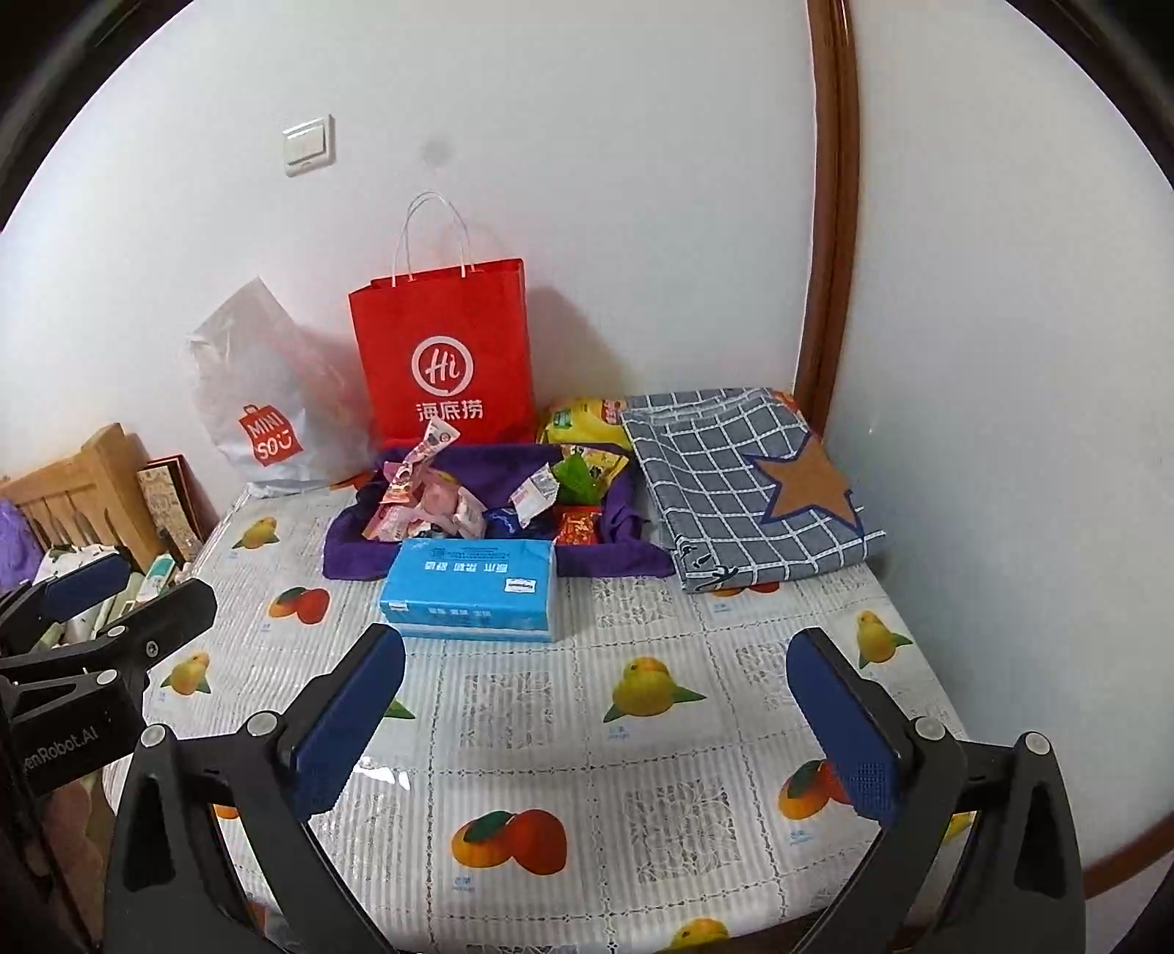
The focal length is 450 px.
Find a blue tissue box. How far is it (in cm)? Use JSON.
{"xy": [442, 588], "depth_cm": 37.5}
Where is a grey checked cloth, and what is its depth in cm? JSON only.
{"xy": [698, 442], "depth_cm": 61.6}
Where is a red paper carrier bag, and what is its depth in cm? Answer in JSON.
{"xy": [442, 339], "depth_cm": 52.1}
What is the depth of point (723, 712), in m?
0.335
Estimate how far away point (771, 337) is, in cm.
68.9
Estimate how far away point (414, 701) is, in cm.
34.2
